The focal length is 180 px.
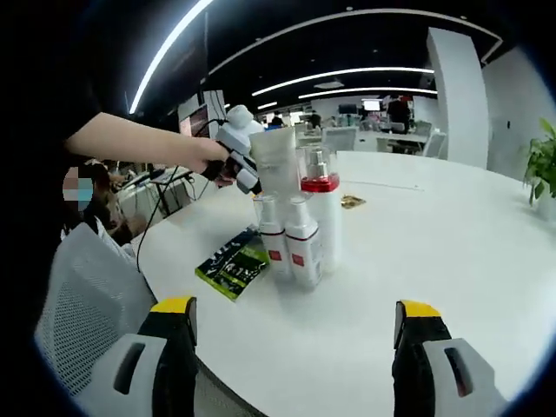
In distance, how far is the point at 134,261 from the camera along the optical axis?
1.075 ft

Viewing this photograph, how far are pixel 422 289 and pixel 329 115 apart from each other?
572.8 centimetres

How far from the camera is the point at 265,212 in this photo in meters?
0.189

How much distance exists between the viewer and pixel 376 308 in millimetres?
173

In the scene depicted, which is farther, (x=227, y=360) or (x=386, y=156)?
(x=386, y=156)

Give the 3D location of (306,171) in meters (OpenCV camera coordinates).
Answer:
(0.018, -0.048, 0.192)

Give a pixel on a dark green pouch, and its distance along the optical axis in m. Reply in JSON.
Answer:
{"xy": [230, 265], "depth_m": 0.280}

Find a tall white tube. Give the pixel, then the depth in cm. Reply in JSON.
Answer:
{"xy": [280, 161], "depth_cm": 19.8}

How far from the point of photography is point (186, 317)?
0.248ft

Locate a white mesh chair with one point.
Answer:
[87, 295]

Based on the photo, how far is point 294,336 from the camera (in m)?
0.163

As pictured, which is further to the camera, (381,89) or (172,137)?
(381,89)

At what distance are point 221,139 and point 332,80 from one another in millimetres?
5783

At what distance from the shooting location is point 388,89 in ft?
12.874

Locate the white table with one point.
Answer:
(452,261)

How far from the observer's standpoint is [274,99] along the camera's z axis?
4.697 meters

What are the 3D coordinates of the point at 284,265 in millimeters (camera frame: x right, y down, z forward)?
(-5, 58, 213)

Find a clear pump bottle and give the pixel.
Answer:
(321,208)

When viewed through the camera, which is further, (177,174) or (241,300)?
(177,174)

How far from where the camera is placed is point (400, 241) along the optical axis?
26.4 cm

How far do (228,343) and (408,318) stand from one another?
0.180m
